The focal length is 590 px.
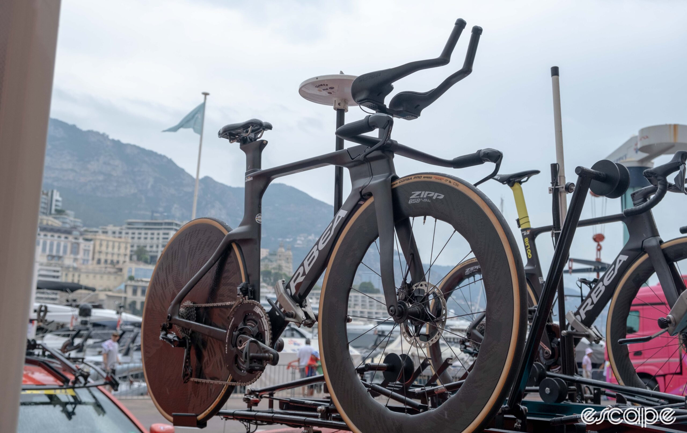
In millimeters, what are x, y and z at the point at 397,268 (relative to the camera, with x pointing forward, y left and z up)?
(2191, -203, -194)

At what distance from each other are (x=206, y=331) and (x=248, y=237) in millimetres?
522

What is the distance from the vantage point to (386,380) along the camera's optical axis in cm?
257

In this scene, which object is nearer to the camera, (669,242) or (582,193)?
(582,193)

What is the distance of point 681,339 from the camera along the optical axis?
122 inches

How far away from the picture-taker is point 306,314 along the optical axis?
8.49 ft

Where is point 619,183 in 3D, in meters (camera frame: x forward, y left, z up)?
(2.14, -1.00, 0.12)

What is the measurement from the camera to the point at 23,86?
3.54ft

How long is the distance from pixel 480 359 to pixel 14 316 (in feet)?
4.11

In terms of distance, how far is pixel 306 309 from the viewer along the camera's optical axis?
260 centimetres

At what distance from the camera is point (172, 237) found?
360 centimetres

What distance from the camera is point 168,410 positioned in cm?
323

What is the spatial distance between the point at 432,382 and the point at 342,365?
2.48 ft

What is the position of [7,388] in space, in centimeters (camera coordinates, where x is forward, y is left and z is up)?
(100, 57, -29)

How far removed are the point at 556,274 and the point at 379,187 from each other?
0.71 meters

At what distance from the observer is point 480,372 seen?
175 cm

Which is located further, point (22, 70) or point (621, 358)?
point (621, 358)

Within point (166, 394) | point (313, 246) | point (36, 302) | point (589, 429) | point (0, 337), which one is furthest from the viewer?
point (36, 302)

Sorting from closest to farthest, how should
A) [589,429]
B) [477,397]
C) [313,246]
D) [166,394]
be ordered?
1. [477,397]
2. [589,429]
3. [313,246]
4. [166,394]

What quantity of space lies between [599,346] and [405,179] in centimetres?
2145

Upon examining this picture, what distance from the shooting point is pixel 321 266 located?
257cm

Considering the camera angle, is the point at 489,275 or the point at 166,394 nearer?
the point at 489,275

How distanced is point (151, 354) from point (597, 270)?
12.6 ft
